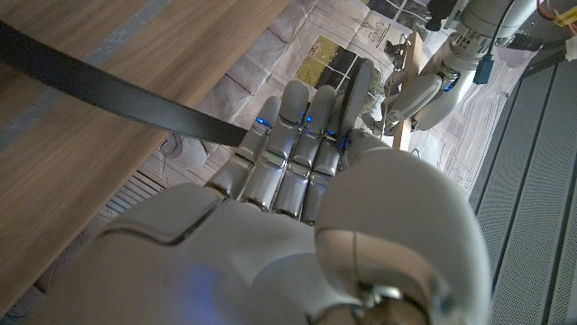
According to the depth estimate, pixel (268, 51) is 58.2 cm from the camera.
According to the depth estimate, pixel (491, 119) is 77.7 cm from the camera.
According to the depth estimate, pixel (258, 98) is 55.8 cm from the camera.
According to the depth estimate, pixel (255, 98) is 55.6 cm from the camera.
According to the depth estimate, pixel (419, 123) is 31.1 cm from the camera.
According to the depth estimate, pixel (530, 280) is 98.8 cm from the camera.
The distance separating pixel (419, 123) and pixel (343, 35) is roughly 42.6 cm.
